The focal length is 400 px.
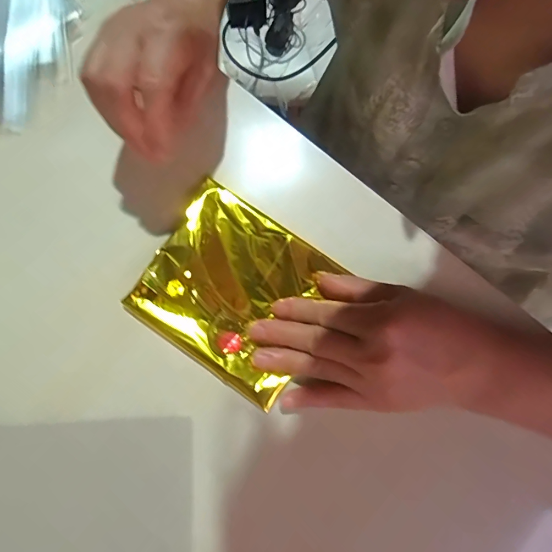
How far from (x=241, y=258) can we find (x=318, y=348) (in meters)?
0.088

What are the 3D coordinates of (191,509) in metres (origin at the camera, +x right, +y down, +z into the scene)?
(-0.056, 0.154, 0.261)

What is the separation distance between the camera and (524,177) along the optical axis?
0.241 metres

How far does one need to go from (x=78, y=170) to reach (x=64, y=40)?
11.6 centimetres

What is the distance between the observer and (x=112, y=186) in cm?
31.5

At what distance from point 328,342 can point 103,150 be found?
0.777 ft

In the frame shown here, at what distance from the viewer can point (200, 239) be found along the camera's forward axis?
29.2 cm

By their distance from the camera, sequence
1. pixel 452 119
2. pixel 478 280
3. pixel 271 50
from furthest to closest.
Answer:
pixel 271 50 → pixel 478 280 → pixel 452 119

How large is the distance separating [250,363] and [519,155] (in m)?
0.215

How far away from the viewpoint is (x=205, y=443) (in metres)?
0.267

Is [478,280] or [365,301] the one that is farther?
[478,280]

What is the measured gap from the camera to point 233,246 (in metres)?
0.295

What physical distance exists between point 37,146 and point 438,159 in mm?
315

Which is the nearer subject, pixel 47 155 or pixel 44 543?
pixel 44 543

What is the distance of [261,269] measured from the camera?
0.293m

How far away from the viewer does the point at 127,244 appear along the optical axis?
30.5 centimetres

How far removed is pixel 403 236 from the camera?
0.999ft

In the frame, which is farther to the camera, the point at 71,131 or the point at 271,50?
the point at 271,50

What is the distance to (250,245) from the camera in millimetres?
294

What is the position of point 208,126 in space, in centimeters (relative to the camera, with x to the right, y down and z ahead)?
(-5.4, -11.9, 31.3)

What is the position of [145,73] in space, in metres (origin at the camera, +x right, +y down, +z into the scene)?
(-0.077, -0.120, 0.235)

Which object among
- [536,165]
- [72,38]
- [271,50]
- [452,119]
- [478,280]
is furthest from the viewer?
[271,50]

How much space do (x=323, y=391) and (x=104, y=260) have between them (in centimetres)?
19.0
